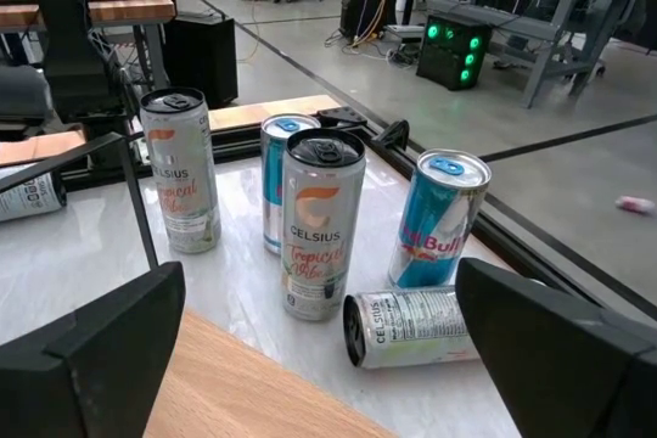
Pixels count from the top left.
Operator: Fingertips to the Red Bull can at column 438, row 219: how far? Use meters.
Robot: Approx. 0.210 metres.
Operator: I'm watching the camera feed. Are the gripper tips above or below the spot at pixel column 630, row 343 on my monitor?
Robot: Above.
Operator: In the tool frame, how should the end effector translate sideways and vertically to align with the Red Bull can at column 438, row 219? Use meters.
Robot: 0.106 metres right, then 0.048 metres down.
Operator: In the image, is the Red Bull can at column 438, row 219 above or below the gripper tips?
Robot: Above.
